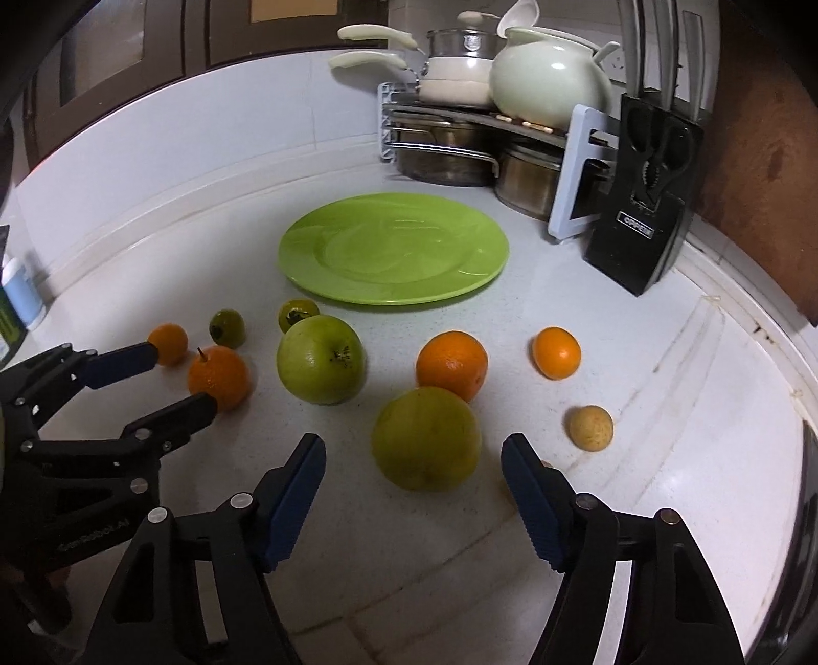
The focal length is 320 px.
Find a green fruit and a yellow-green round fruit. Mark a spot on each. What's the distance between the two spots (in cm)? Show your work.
Green fruit: pixel (427, 433), depth ≈ 12.2 cm
Yellow-green round fruit: pixel (589, 423), depth ≈ 15.3 cm
Difference across the image ≈ 9.2 cm
Depth difference = 15.3 − 12.2 = 3.1 cm
Total distance = √(difference across the image² + depth difference²) = √(9.2² + 3.1²) = 9.7 cm
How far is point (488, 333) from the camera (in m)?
0.225
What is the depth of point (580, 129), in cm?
21.4
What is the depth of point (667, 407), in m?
0.180
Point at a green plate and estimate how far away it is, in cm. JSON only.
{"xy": [373, 248], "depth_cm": 29.4}
